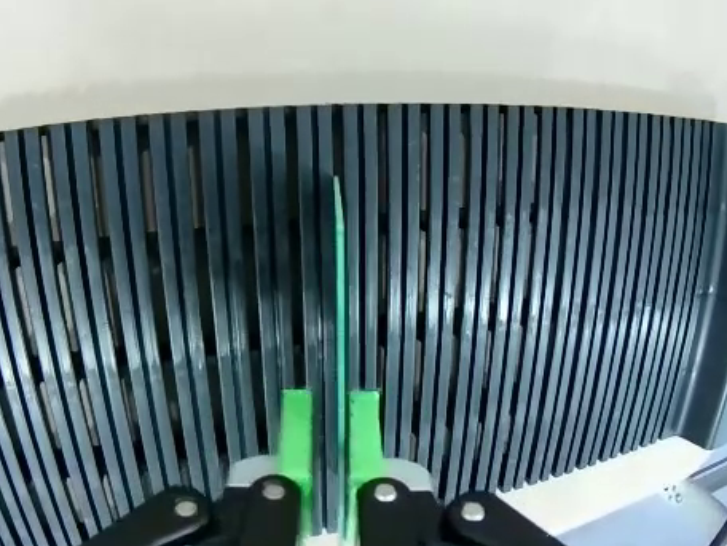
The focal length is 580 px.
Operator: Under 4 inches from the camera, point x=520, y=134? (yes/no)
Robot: no
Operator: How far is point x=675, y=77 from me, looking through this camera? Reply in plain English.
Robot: It's about 9.9 inches away.
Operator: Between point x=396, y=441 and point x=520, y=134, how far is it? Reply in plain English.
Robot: Straight line: 5.3 inches.
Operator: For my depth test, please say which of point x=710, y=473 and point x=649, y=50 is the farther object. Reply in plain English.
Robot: It would be point x=710, y=473.
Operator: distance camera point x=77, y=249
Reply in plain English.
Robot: Roughly 6.7 inches.
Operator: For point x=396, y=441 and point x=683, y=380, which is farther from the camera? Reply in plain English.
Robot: Point x=683, y=380 sits farther back.
